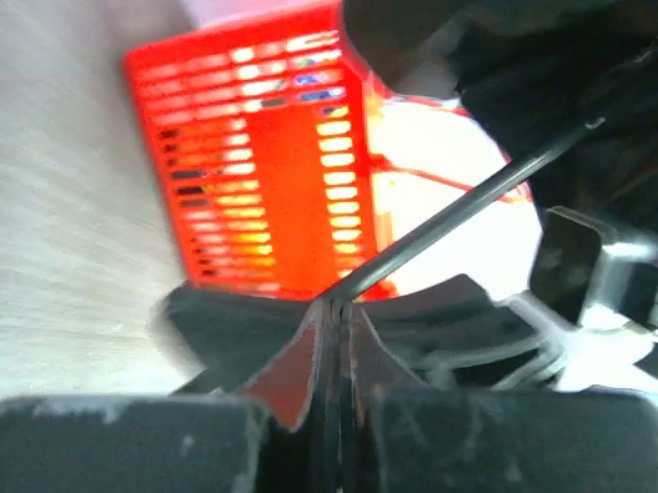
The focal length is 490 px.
Which one is more distant from the lens: point (329, 144) or point (430, 375)? -> point (329, 144)
Q: distance between point (329, 144) and point (551, 217) (centimetres)? Number only. -> 28.0
How far do you reckon point (11, 35) is from point (10, 21) (centimetres)? Number only. -> 0.9
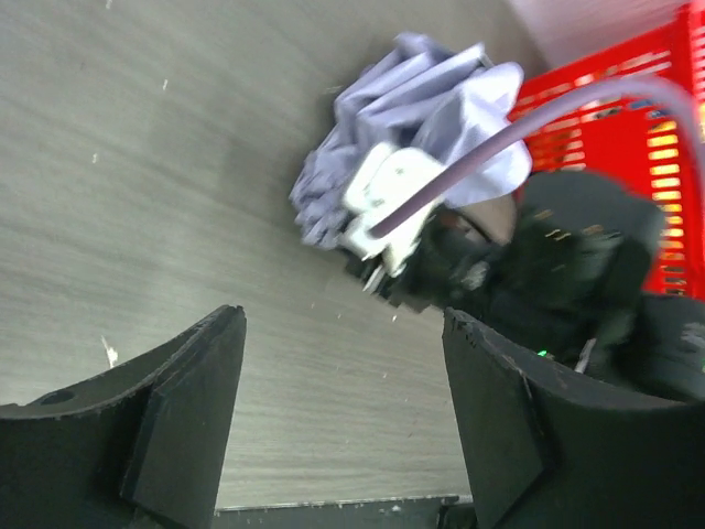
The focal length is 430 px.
Which one is more distant from the lens: point (328, 327) or point (581, 164)? -> point (581, 164)
Q: distance between point (505, 257) and point (342, 169) (centimetres)? Number only. -> 17.3
How far do you reckon point (123, 77) is from point (269, 95) (centimetres)? Number only. -> 11.4
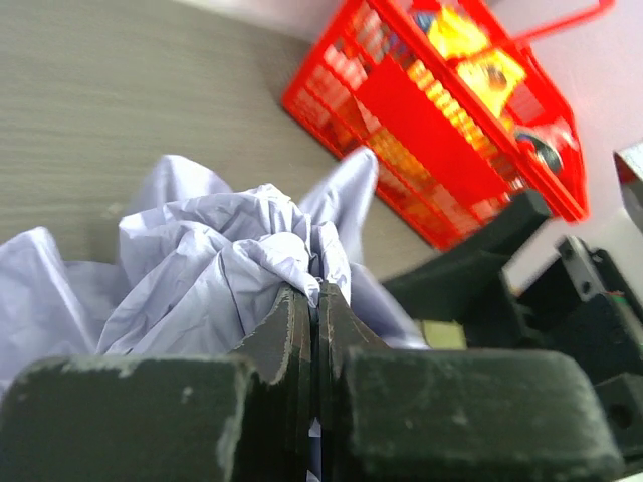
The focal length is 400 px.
Which one is more distant from the lens: point (365, 90) or point (162, 206)? -> point (365, 90)
Q: distance between point (162, 206) and point (185, 23) (centimetres)? Number only. -> 45.9
How far do you reckon point (170, 212) is from point (540, 323) (centimetres)? Number only. -> 20.3
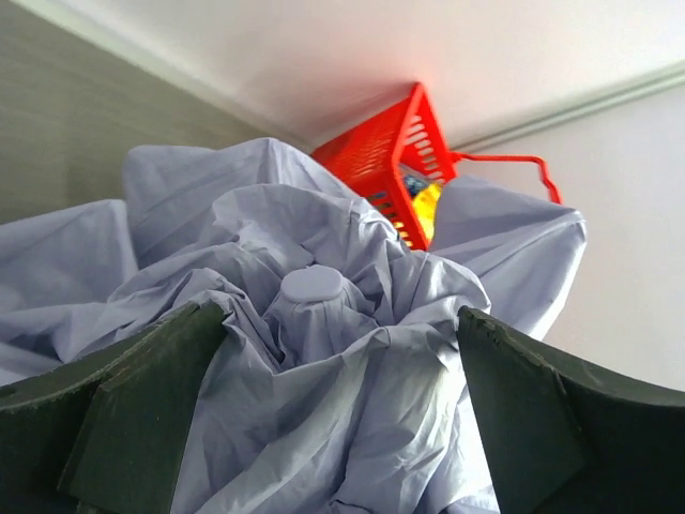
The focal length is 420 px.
Which one is more distant from the lens: point (532, 32) or point (643, 262)? -> point (643, 262)
Q: distance between point (336, 477) and point (666, 105) (centimetres)? Number only. -> 93.8
How far do you reckon point (532, 32) is from point (380, 444) (centimetres)? Number only. -> 67.3
